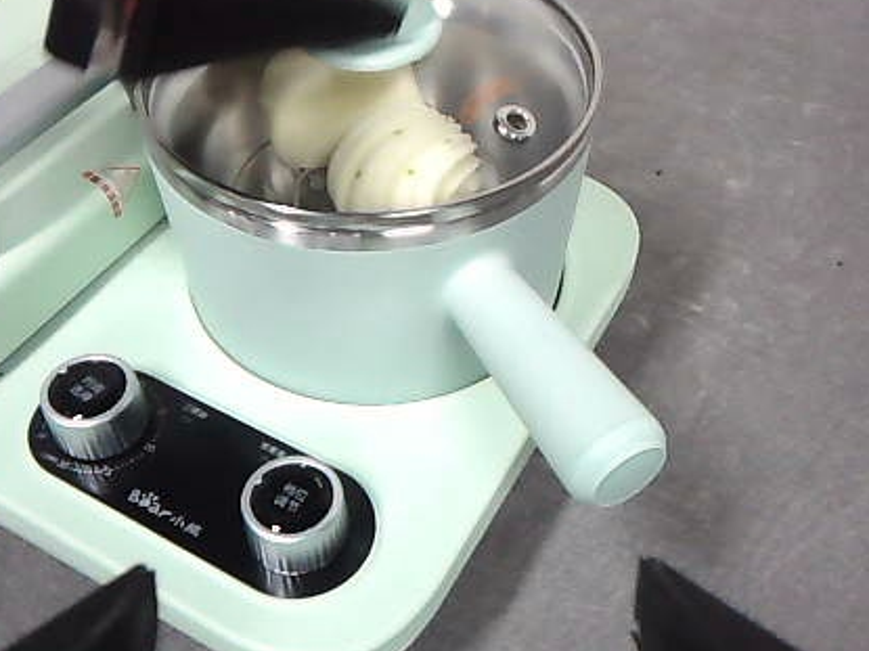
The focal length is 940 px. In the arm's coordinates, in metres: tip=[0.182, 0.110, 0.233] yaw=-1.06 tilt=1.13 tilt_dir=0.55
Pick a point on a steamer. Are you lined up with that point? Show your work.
Steamer: at (375, 287)
Where the gripper would land, going straight down: below the image
Offset right in the image ≈ -0.013 m
Offset up in the image ≈ 0.156 m
Image right, in the arm's axes = (cos(yaw), sin(yaw)) = (cos(-1.06), sin(-1.06)) = (0.489, -0.872)
Image up, in the arm's axes = (-sin(yaw), cos(yaw)) = (0.872, 0.489)
Move = offset right × image right + offset up × image up = -0.013 × (0.489, -0.872) + 0.156 × (0.872, 0.489) = (0.130, 0.088) m
New position = tip + move = (0.182, 0.110) + (0.130, 0.088) = (0.312, 0.198) m
Distance to move = √(0.130² + 0.088²) = 0.157 m
Lined up (within 0.02 m)? 0.157 ≥ 0.02, so no
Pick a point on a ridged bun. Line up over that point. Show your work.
Ridged bun: at (396, 164)
Where the gripper would land, going straight down: below the image
Offset right in the image ≈ -0.006 m
Offset up in the image ≈ 0.213 m
Image right, in the arm's axes = (cos(yaw), sin(yaw)) = (cos(-1.06), sin(-1.06)) = (0.489, -0.872)
Image up, in the arm's axes = (-sin(yaw), cos(yaw)) = (0.872, 0.489)
Move = offset right × image right + offset up × image up = -0.006 × (0.489, -0.872) + 0.213 × (0.872, 0.489) = (0.183, 0.109) m
New position = tip + move = (0.182, 0.110) + (0.183, 0.109) = (0.365, 0.219) m
Distance to move = √(0.183² + 0.109²) = 0.213 m
Already lined up (within 0.02 m)? 0.213 ≥ 0.02, so no
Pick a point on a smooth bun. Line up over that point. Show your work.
Smooth bun: at (298, 99)
Where the gripper would land, going straight down: below the image
Offset right in the image ≈ -0.043 m
Offset up in the image ≈ 0.252 m
Image right, in the arm's axes = (cos(yaw), sin(yaw)) = (cos(-1.06), sin(-1.06)) = (0.489, -0.872)
Image up, in the arm's axes = (-sin(yaw), cos(yaw)) = (0.872, 0.489)
Move = offset right × image right + offset up × image up = -0.043 × (0.489, -0.872) + 0.252 × (0.872, 0.489) = (0.199, 0.161) m
New position = tip + move = (0.182, 0.110) + (0.199, 0.161) = (0.381, 0.271) m
Distance to move = √(0.199² + 0.161²) = 0.256 m
Already lined up (within 0.02 m)? 0.256 ≥ 0.02, so no
